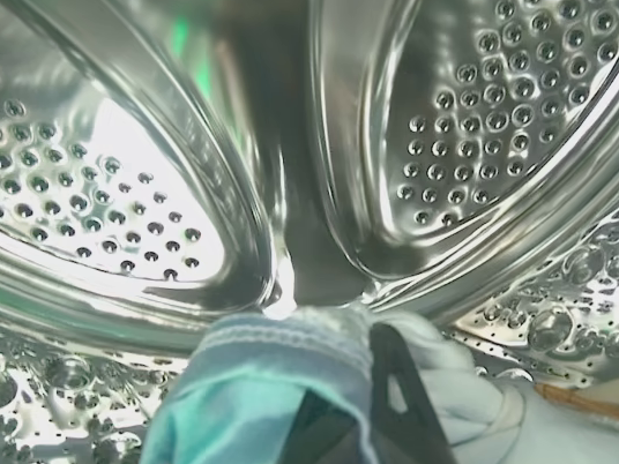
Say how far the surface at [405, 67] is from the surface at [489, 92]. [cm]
Looks like 4.2 cm.
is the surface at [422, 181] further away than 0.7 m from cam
Nope.
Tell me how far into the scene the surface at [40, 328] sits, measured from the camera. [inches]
12.7 in from the camera.
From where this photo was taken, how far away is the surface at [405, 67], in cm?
About 26.7 cm.
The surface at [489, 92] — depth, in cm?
It's 26.9 cm away.
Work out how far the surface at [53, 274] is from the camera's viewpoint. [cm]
It's 33.5 cm away.
